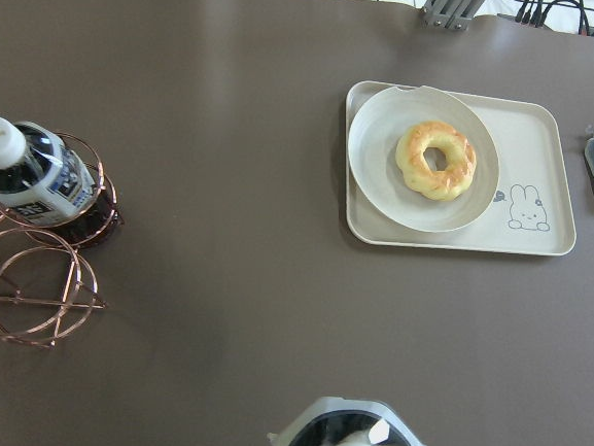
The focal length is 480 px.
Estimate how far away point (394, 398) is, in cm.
51.2
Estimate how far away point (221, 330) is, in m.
0.49
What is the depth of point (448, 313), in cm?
55.6
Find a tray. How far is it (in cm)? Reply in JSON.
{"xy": [532, 187], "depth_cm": 63.8}
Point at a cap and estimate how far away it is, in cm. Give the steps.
Pixel: (8, 141)
Edge pixels: (9, 122), (9, 167)
Apparent size = 167 − 122 = 45 px
Physical size ≈ 2.9 cm
Distance = focal length × physical size / apparent size = 480 × 2.9 / 45 = 30.9 cm
